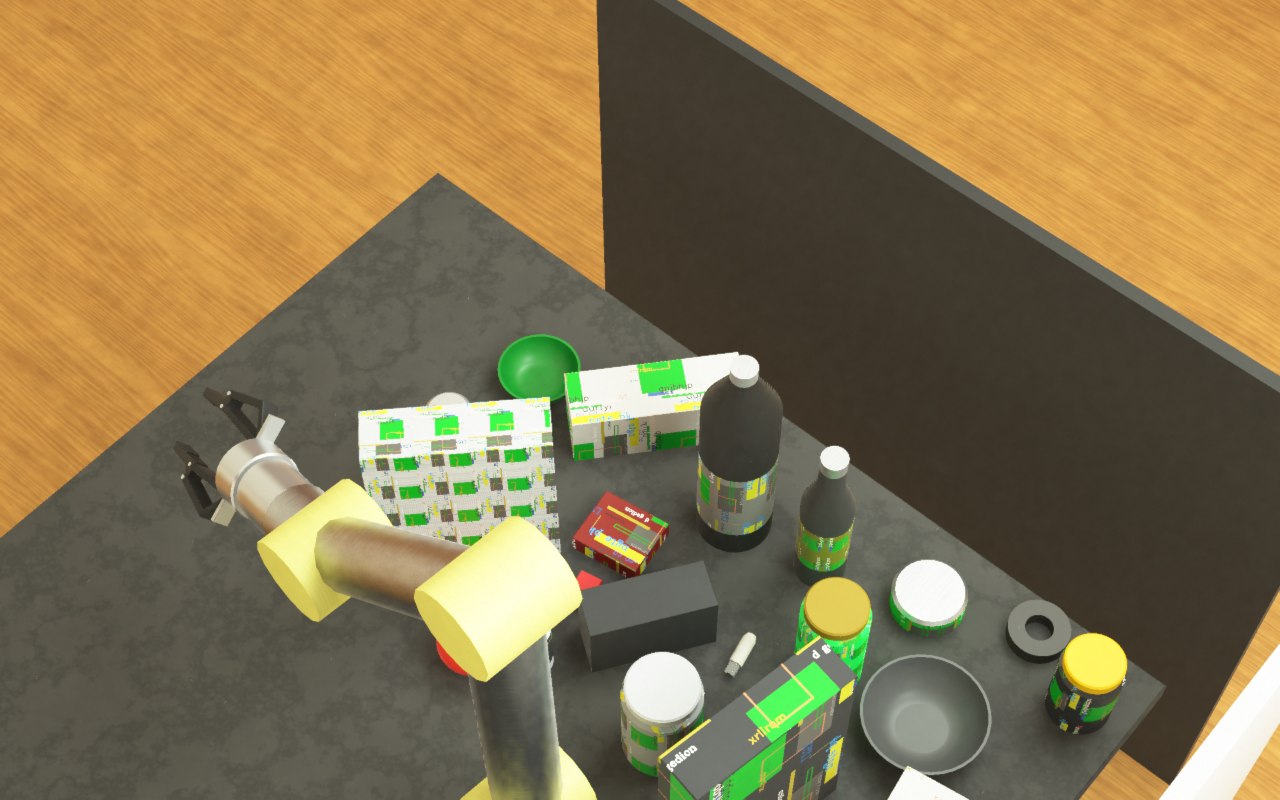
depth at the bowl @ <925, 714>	2.20 meters
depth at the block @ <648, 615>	2.17 meters
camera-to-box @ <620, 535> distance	2.30 meters
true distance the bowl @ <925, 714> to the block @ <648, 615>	0.32 meters
